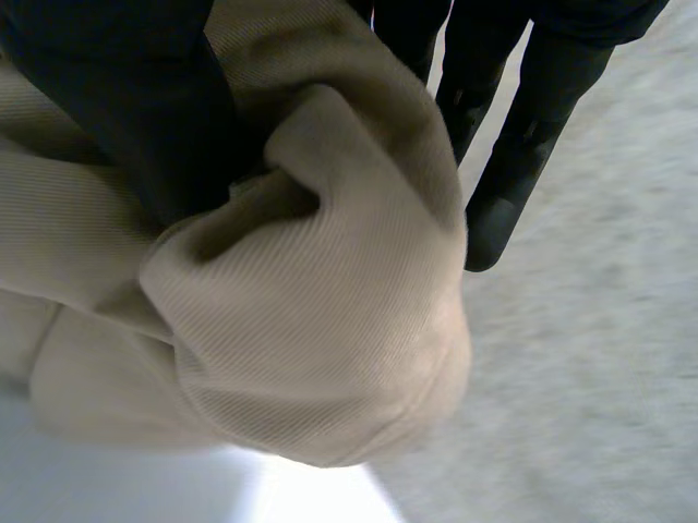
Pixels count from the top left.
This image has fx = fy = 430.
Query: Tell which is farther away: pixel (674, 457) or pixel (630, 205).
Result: Pixel (630, 205).
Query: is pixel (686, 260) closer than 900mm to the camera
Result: Yes.
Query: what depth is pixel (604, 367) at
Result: 509mm.
